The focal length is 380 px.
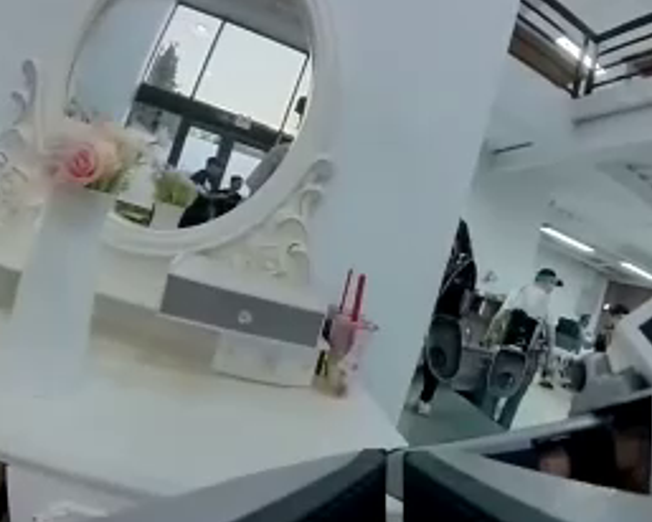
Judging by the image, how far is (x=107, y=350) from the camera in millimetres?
576

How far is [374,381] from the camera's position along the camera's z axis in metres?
0.84

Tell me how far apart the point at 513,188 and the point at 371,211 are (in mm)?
3639

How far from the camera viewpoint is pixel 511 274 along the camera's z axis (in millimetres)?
3870

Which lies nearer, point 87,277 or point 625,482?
point 625,482

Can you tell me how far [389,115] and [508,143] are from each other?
3.11 metres

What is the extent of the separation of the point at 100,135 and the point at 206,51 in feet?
1.50

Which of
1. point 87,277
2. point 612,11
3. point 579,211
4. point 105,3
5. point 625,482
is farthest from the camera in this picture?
point 579,211

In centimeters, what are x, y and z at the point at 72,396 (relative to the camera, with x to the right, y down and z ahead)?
(-30.8, 15.8, 41.9)

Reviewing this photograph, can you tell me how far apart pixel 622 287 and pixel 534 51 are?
3327 millimetres

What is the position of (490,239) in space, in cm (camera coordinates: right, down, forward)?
(173.9, -23.7, 380.9)

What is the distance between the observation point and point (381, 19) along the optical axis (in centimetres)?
75.8

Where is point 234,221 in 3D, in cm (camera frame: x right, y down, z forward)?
(-17.0, -7.3, 71.6)

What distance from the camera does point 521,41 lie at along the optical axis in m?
2.71

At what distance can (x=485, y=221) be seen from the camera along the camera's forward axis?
3.79 meters

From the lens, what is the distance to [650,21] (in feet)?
7.26

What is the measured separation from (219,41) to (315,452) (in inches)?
30.27

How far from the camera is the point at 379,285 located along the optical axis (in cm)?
82.4

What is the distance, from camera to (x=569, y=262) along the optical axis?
13.952 feet

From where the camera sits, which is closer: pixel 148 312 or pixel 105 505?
pixel 105 505

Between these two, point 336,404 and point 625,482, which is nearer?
point 625,482

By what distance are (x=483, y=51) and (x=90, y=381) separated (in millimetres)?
1053

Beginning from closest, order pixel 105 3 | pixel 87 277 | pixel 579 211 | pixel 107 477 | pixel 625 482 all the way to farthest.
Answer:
1. pixel 625 482
2. pixel 107 477
3. pixel 87 277
4. pixel 105 3
5. pixel 579 211
